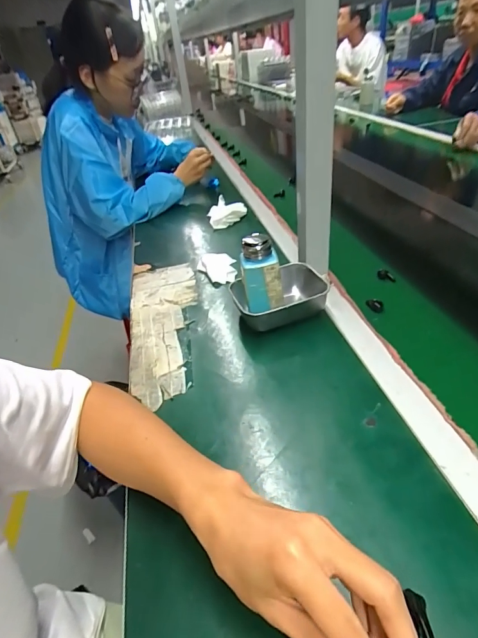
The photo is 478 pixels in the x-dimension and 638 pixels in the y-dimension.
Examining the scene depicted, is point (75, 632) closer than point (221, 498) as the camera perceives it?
No

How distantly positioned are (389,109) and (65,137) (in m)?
1.452

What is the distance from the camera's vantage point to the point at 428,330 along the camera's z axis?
58.3 centimetres

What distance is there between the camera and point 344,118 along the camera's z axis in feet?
6.141

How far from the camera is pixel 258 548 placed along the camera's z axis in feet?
0.741

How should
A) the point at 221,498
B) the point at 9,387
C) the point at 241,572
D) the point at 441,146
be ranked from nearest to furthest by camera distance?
the point at 241,572
the point at 221,498
the point at 9,387
the point at 441,146

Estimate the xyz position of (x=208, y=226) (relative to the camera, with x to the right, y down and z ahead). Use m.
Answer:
(-0.075, -0.228, 0.921)

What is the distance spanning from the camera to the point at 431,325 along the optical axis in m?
0.579

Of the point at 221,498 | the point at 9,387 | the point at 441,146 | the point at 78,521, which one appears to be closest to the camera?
the point at 221,498

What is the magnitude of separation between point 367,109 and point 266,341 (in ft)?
6.108

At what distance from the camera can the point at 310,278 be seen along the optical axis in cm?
59.7

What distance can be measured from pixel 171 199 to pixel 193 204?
6.1 centimetres

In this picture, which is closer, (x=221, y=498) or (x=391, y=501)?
(x=221, y=498)

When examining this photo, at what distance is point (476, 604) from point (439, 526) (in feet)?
0.177

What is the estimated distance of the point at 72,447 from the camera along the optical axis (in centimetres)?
36.8

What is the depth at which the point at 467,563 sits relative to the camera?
29.0 centimetres

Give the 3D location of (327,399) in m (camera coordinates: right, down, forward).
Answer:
(0.105, 0.095, 0.443)

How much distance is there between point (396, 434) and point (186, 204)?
834mm

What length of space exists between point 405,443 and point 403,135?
1.553 m

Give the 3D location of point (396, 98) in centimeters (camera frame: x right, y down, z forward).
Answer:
(70.8, -99.1, 169.2)

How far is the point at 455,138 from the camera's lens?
1172 mm

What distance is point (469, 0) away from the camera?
1.324 m
